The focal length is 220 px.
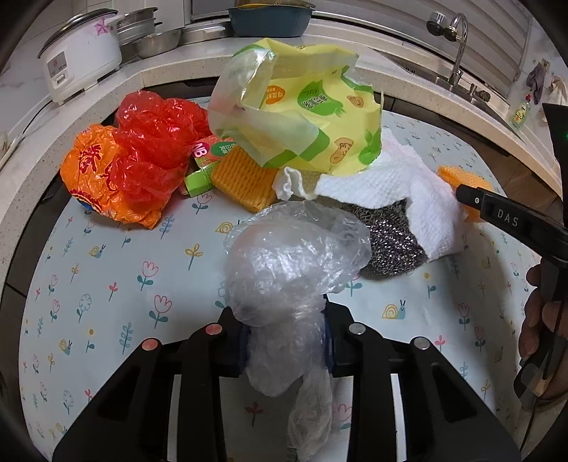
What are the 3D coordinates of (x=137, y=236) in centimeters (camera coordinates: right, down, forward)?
(-12.6, 0.5, 15.7)

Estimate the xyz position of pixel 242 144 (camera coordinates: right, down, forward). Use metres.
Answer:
(-0.028, -0.058, 0.138)

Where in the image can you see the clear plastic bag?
(291, 269)

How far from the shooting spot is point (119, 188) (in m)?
0.123

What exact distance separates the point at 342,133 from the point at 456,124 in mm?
407

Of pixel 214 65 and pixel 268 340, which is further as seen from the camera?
pixel 214 65

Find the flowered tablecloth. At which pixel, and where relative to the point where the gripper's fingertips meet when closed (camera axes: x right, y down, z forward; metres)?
(106, 284), offset (-0.145, 0.009, -0.001)

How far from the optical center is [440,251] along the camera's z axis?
0.138 m

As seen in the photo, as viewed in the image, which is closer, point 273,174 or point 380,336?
point 380,336

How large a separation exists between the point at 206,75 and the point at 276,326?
0.405 metres

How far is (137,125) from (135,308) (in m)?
0.128

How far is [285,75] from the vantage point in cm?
11.7

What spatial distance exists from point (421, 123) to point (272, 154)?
357 millimetres

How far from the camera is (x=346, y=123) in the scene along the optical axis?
0.471 ft

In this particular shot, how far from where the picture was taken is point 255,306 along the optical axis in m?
0.088

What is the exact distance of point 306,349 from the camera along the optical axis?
0.086 meters

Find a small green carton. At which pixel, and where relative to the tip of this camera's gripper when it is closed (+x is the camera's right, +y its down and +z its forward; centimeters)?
(202,166), offset (-7.2, -9.1, 4.7)

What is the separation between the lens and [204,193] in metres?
0.185

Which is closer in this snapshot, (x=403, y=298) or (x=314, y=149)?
(x=314, y=149)

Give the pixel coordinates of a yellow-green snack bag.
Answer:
(305, 110)

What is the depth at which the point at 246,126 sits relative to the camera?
11.3cm
